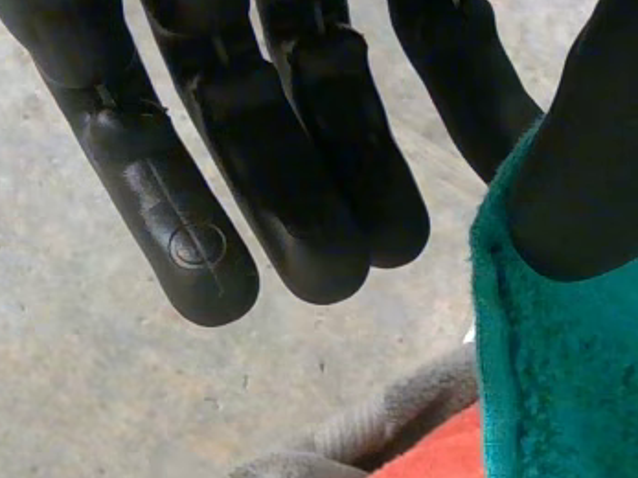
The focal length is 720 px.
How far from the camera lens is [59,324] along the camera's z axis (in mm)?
601

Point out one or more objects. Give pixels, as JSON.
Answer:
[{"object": "green towel", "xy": [624, 434]}]

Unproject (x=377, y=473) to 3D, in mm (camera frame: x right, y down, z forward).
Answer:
(28, 114, 339)

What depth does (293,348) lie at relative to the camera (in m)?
0.617

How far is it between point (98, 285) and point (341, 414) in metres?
0.309

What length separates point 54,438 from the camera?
0.595 m

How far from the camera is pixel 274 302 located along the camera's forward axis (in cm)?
61.9

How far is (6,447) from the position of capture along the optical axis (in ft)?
1.939

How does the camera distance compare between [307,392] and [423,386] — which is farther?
[307,392]

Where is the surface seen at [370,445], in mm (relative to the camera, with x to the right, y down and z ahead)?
(26, 105, 357)

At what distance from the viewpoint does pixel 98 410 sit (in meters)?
0.599

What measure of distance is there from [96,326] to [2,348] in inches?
2.85

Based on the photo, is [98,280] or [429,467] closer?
[429,467]

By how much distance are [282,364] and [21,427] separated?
0.212 meters

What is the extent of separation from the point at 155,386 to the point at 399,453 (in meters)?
0.301

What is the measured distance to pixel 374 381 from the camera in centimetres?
62.1

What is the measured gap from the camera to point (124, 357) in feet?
1.981
